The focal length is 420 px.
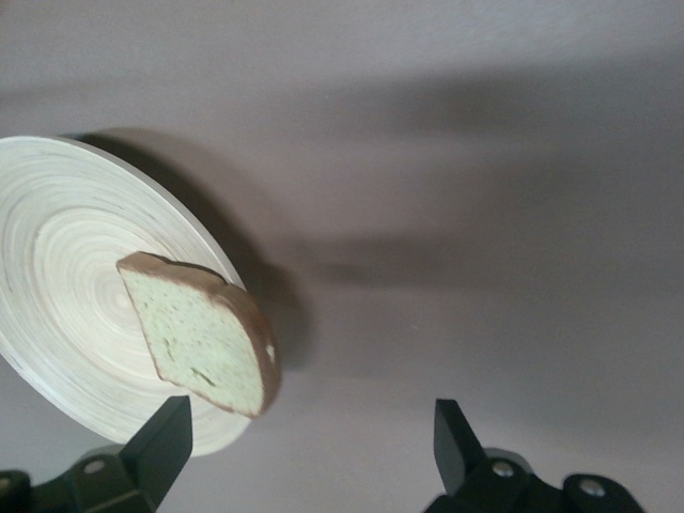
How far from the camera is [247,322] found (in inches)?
10.35

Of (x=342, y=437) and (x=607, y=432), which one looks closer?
(x=607, y=432)

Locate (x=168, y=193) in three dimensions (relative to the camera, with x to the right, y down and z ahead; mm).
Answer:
(-116, -42, 272)

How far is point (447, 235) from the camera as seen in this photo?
10.54 inches

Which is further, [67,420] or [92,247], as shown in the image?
[67,420]

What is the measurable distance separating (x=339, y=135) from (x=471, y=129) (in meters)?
0.08

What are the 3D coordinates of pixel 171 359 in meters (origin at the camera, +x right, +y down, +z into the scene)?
(-0.143, 0.084, 0.340)

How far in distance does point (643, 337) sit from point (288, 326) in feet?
0.82

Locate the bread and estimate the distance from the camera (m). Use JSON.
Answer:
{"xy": [203, 337], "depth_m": 0.294}

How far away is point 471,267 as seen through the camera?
10.72 inches

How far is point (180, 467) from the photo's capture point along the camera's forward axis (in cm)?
13.8

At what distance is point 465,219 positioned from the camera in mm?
260

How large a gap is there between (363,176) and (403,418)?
20.6 cm

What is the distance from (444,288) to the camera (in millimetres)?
285

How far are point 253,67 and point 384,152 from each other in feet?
0.32

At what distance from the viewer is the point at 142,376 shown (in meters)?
0.40

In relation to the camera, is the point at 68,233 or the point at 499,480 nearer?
the point at 499,480

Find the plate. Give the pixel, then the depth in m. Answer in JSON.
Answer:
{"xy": [65, 277], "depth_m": 0.375}

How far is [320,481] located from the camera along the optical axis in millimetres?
416
